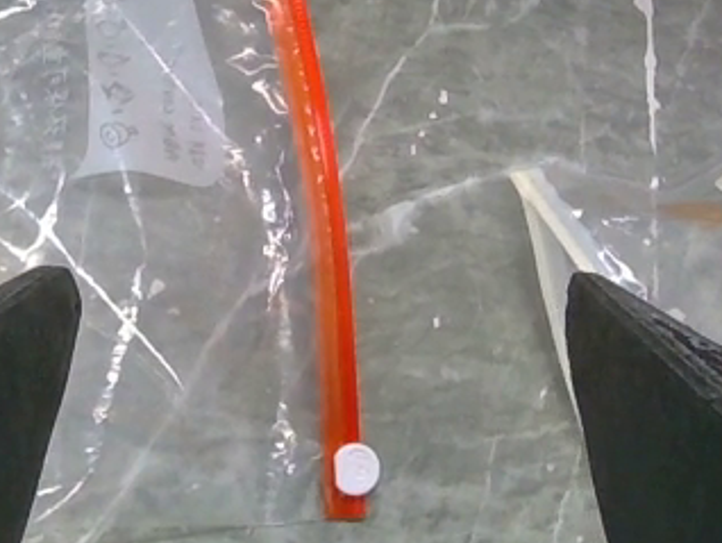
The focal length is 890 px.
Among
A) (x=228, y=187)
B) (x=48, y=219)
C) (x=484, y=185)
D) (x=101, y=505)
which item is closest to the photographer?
(x=101, y=505)

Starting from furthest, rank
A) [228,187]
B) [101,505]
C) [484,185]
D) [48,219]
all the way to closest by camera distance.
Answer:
[484,185]
[228,187]
[48,219]
[101,505]

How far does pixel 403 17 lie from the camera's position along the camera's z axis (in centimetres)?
37.3

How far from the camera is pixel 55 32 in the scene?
0.32 meters

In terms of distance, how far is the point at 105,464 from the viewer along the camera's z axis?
0.895ft

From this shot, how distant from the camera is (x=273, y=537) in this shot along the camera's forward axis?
28.1 cm

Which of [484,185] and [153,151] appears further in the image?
[484,185]

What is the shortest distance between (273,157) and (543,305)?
117 millimetres

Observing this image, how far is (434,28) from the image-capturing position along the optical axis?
1.235 ft

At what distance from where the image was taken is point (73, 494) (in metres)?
0.27

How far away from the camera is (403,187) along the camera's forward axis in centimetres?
34.2

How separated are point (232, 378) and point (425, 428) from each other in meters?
0.07

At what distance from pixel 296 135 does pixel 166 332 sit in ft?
0.26

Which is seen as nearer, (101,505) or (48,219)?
(101,505)

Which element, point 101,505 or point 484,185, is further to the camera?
point 484,185

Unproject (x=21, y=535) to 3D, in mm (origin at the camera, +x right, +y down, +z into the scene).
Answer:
(-49, 38, 132)

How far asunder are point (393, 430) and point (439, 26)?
0.18m

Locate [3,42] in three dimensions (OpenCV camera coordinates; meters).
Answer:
(-0.128, -0.082, 0.309)

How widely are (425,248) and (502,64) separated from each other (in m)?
0.10

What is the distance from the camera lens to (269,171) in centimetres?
32.5

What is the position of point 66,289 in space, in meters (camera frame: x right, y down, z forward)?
(-0.049, 0.003, 0.150)

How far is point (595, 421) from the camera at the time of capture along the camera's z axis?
0.13m
